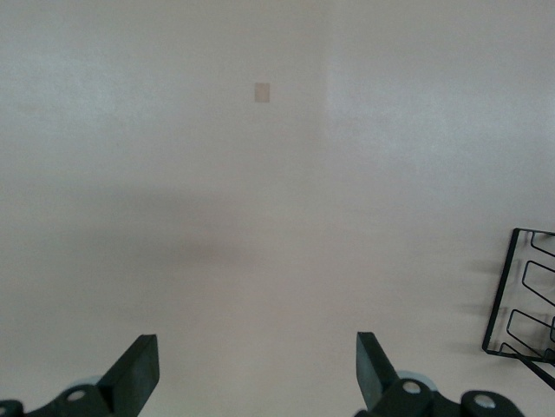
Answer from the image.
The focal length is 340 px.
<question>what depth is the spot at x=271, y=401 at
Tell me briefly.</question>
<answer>Depth: 62.2 centimetres.</answer>
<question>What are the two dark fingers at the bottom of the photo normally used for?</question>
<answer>They are used for gripping and picking up objects.</answer>
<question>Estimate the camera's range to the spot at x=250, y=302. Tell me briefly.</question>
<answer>Approximately 59.1 centimetres.</answer>
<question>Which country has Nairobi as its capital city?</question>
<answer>Kenya</answer>
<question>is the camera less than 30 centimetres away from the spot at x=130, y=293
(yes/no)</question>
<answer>No.</answer>
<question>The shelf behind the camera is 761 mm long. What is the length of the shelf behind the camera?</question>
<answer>761 mm</answer>
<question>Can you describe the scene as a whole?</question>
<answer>A mostly bare, pale surface fills the view, with a small beige square near the top. Two dark gripper fingers reach in from the bottom edge. On the right, a black wire rack or holder is partly cut off by the edge of the photo.</answer>
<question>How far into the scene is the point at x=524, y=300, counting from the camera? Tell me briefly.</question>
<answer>That's 57.3 centimetres.</answer>
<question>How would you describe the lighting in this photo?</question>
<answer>The lighting is soft and rather dim, with faint shadows and a gentle sheen on the pale surface.</answer>
